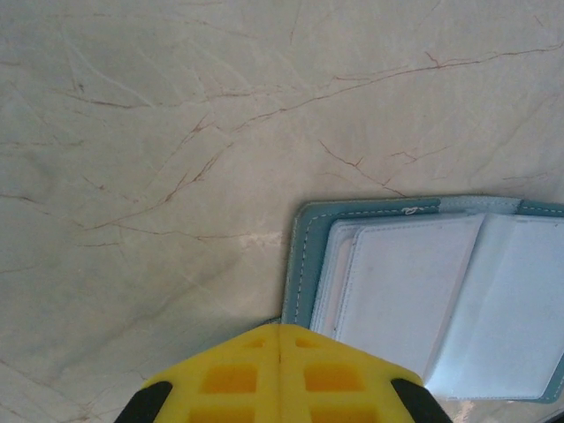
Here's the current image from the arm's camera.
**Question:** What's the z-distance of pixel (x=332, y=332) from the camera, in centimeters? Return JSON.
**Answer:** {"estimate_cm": 11.8}

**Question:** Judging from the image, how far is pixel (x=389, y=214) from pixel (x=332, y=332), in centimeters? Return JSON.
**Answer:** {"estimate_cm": 4.4}

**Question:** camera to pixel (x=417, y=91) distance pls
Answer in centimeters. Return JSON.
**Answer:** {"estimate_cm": 10.7}

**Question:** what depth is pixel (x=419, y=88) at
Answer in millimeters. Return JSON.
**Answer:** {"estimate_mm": 107}

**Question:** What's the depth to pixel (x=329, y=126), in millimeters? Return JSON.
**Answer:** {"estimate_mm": 98}

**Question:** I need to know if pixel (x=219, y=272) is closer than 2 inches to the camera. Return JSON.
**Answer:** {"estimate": false}

